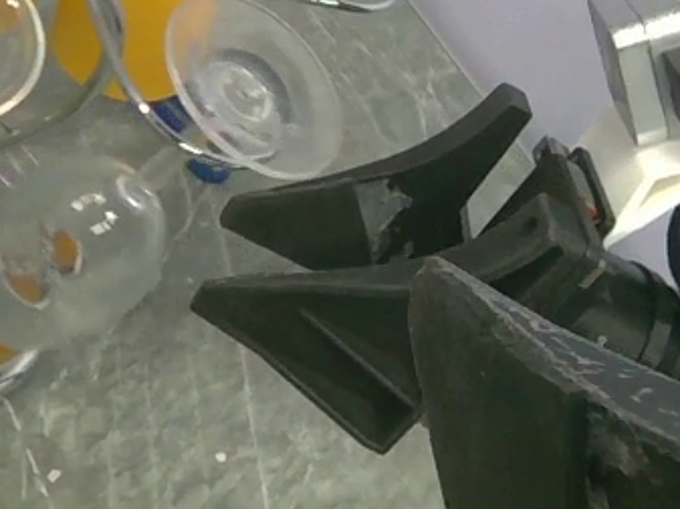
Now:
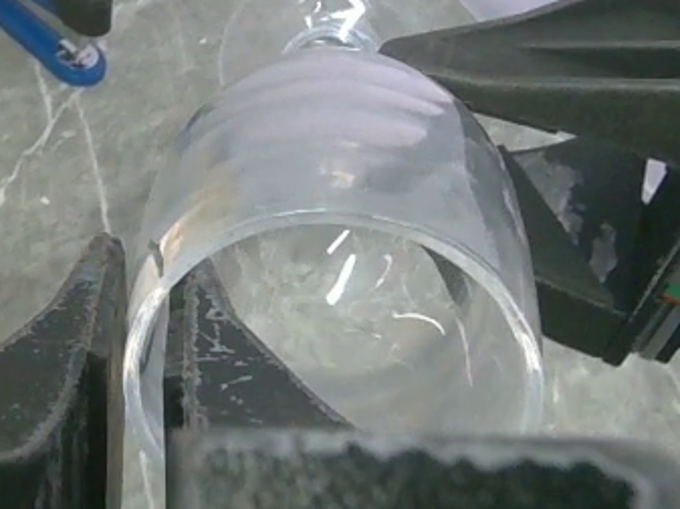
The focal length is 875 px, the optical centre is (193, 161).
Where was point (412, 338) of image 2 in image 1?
hidden
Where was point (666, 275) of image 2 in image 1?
moved
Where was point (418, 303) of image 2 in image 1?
hidden
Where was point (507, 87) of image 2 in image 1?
moved
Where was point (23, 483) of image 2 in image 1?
on the gripper
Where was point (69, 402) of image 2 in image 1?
on the gripper
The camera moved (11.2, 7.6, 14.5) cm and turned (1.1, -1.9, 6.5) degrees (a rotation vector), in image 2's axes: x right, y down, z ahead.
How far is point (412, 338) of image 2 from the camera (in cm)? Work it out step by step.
Match in image 1: hidden, so can't triangulate
Depth by eye: about 15.9 cm
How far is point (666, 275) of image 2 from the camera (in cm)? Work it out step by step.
Match in image 1: it moved, so can't triangulate
Depth by eye: about 20.8 cm
